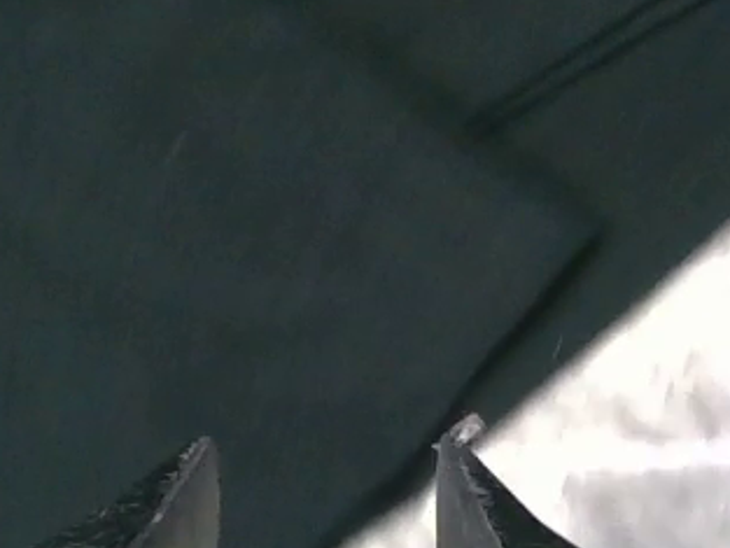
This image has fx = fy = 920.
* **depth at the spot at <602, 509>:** 22.2 centimeters.
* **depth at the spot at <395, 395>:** 23.1 centimeters.
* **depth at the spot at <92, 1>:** 24.7 centimeters.
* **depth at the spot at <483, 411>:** 22.8 centimeters.
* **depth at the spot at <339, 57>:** 22.9 centimeters.
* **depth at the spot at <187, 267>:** 24.0 centimeters.
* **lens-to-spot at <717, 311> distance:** 21.0 centimeters.
